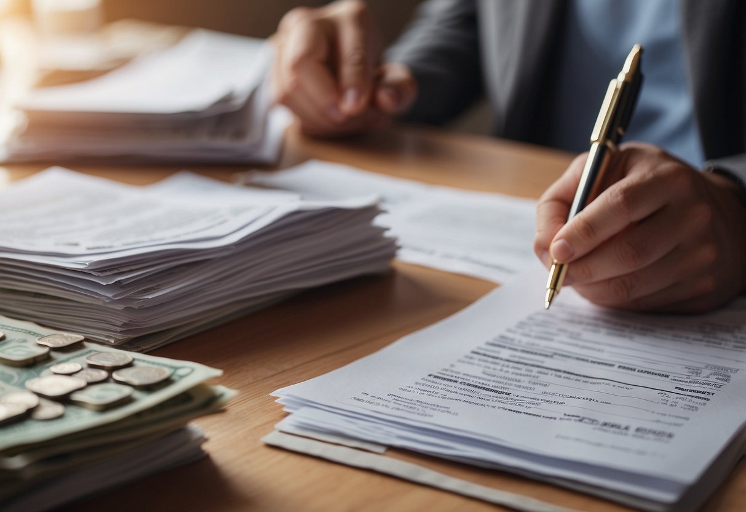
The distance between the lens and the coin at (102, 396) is 43.2 centimeters.
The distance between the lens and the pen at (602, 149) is 59.1 centimeters.
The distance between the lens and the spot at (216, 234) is 55.9 centimeters.
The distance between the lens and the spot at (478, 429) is 46.2 centimeters.
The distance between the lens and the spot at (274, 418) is 48.7 centimeters.
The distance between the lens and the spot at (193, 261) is 54.9 centimeters.
